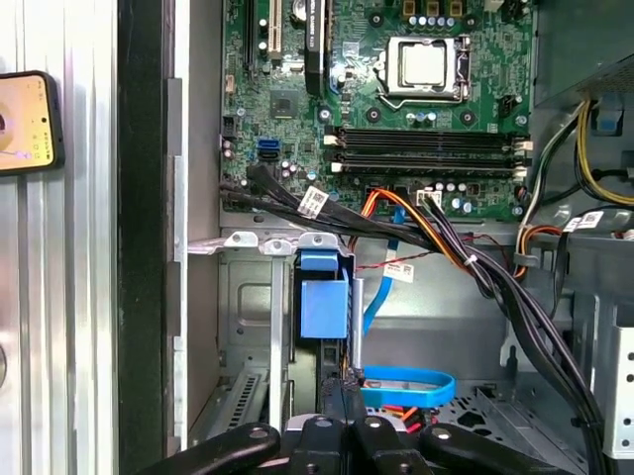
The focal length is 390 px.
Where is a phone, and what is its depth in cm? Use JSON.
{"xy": [25, 121], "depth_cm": 31.3}
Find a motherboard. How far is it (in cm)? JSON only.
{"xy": [396, 99], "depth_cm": 30.9}
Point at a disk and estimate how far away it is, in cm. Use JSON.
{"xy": [324, 302], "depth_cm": 17.6}
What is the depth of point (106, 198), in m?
0.330
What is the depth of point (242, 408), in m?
0.264
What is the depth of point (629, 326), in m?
0.208
